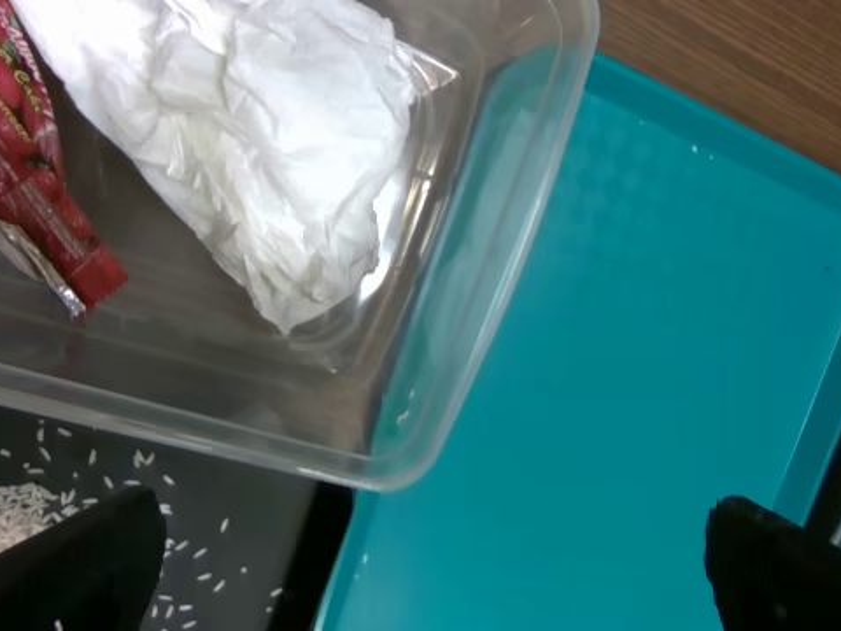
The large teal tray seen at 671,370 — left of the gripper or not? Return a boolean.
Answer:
False
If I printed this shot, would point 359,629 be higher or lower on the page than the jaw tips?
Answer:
Lower.
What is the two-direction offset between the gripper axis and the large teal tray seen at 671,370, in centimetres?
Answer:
Right by 14 centimetres / down by 11 centimetres.
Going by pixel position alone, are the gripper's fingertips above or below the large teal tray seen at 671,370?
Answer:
Below.
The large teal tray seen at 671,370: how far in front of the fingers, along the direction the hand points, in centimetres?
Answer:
Roughly 22 centimetres.
